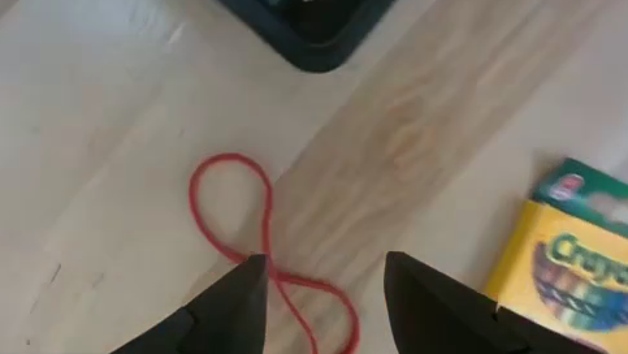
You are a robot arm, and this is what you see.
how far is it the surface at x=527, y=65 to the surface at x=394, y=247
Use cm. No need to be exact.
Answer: 7
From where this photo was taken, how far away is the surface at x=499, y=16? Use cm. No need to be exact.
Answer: 14
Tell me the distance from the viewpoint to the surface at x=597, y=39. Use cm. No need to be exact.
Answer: 14
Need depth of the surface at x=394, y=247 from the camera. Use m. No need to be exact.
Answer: 0.14
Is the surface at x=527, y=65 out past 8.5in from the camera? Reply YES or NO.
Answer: NO.
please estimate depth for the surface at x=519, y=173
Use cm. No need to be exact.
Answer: 15
